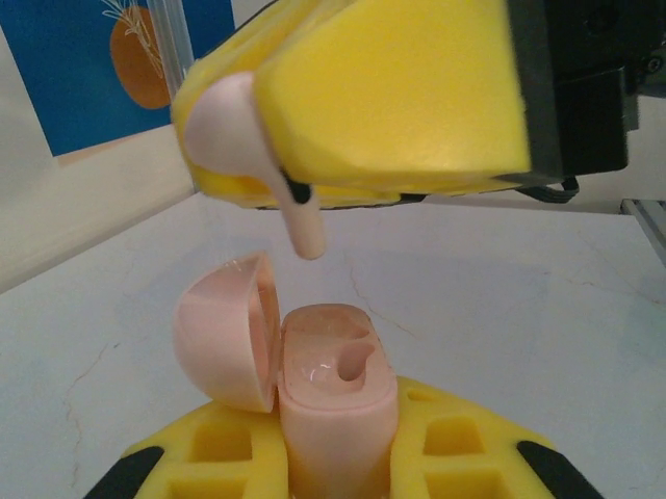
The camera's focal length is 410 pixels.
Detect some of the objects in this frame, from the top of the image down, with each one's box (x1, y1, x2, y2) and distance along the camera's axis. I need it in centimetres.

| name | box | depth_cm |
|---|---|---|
| blue poster | [0, 0, 234, 156] | 60.2 |
| clear plastic tube | [148, 0, 194, 100] | 70.5 |

